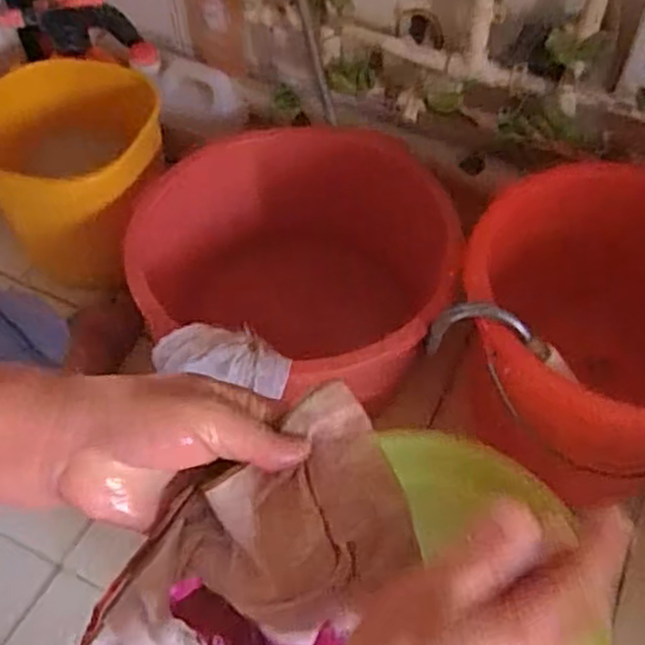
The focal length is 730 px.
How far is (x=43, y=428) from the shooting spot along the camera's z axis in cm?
31.3

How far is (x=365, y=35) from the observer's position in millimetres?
862

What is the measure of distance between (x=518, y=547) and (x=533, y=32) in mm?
657

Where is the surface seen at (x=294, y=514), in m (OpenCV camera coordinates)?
(-0.012, 0.086, 0.325)

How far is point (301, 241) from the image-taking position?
0.926 m

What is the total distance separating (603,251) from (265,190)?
412mm

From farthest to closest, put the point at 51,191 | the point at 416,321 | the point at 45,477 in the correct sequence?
1. the point at 51,191
2. the point at 416,321
3. the point at 45,477

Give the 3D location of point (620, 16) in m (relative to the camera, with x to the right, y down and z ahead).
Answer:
(0.298, -0.305, 0.714)

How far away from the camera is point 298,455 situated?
1.075 feet

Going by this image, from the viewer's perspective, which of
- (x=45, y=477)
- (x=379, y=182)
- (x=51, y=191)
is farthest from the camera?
(x=379, y=182)

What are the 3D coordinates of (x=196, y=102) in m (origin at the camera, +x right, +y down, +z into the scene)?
(-0.164, -0.289, 0.968)

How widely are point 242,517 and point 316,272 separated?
0.632 meters

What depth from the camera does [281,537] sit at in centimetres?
32.2

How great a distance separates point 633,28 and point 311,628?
0.650 m

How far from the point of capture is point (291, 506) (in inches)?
12.83

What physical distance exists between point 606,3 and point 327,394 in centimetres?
60.4

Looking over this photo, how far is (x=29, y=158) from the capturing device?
1009mm

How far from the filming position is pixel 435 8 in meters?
0.836

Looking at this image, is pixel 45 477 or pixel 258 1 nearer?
pixel 45 477

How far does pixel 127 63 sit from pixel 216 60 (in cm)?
11.9

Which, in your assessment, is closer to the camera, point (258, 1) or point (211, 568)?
point (211, 568)

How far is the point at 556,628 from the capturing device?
0.919ft

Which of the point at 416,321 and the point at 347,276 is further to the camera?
the point at 347,276
